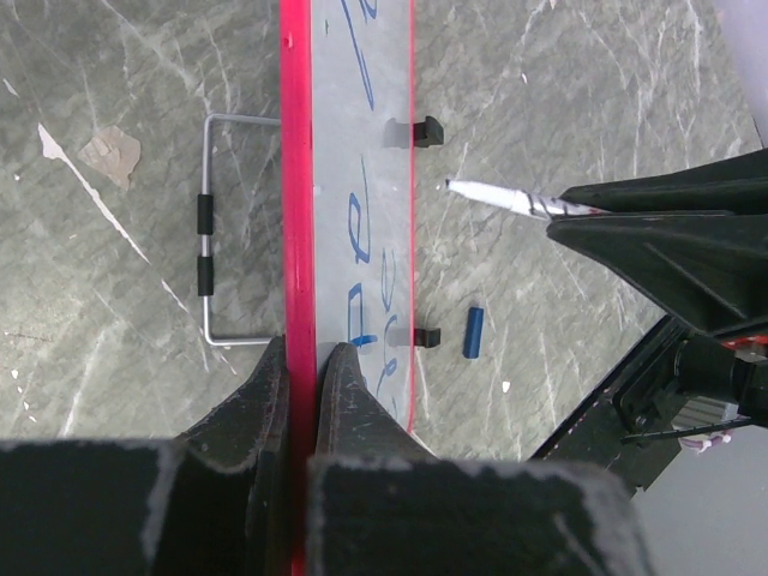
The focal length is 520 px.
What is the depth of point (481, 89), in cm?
42.1
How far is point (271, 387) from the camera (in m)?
0.103
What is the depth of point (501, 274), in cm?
44.0
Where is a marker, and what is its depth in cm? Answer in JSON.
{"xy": [539, 207], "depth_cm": 22.1}
